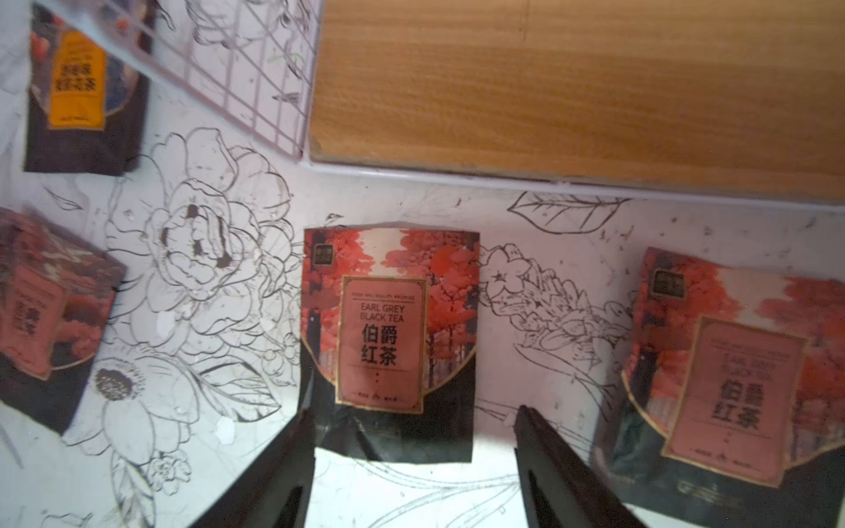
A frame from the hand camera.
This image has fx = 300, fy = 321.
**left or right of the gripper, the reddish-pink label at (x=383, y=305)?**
Left.

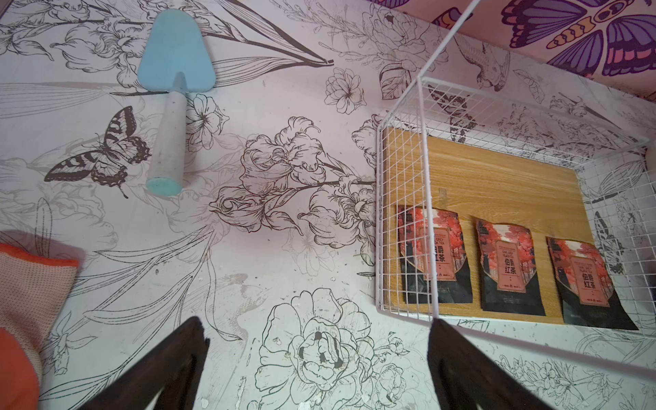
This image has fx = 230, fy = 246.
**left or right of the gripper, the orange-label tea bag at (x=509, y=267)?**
Right.

